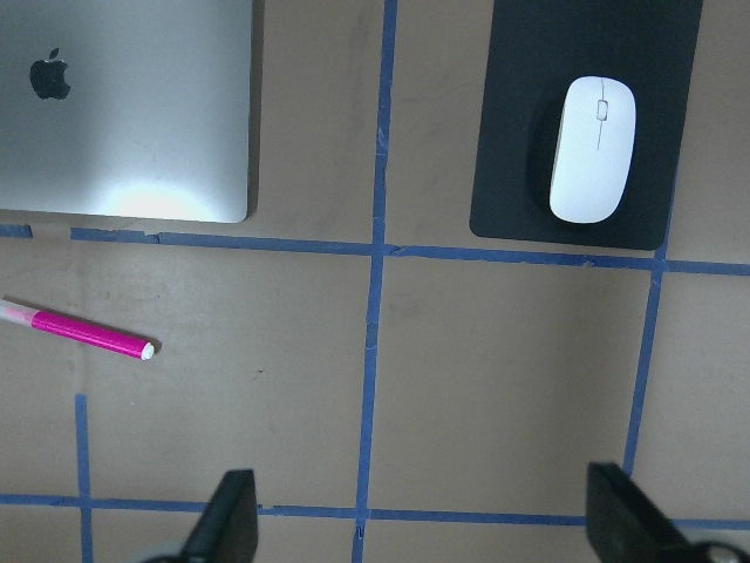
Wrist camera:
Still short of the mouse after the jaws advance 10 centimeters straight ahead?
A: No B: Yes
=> B: Yes
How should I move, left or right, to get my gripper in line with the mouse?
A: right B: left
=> A: right
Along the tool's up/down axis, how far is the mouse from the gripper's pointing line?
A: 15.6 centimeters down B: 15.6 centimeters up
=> B: 15.6 centimeters up
